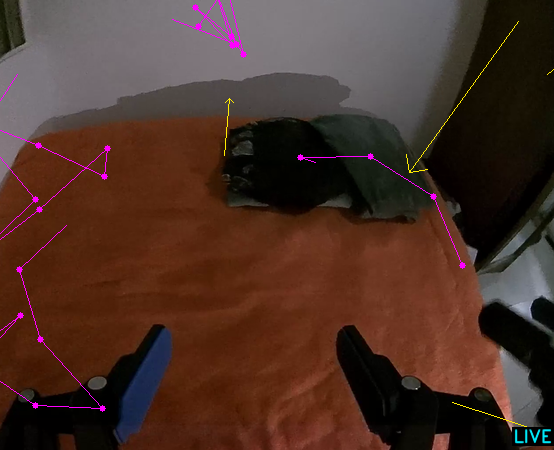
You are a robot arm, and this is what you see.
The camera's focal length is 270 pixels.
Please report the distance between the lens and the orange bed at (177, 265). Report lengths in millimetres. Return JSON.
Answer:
{"estimate_mm": 497}
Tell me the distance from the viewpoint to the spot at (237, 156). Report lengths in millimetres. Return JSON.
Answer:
{"estimate_mm": 626}
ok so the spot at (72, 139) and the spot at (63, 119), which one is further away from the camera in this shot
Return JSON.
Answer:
{"estimate": "spot at (63, 119)"}
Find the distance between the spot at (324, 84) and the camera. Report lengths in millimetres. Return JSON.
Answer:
{"estimate_mm": 979}
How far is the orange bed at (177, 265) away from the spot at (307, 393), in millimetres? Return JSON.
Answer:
{"estimate_mm": 336}
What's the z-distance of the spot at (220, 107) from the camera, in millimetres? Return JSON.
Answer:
{"estimate_mm": 1012}
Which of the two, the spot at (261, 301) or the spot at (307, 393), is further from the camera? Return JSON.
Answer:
{"estimate": "spot at (261, 301)"}
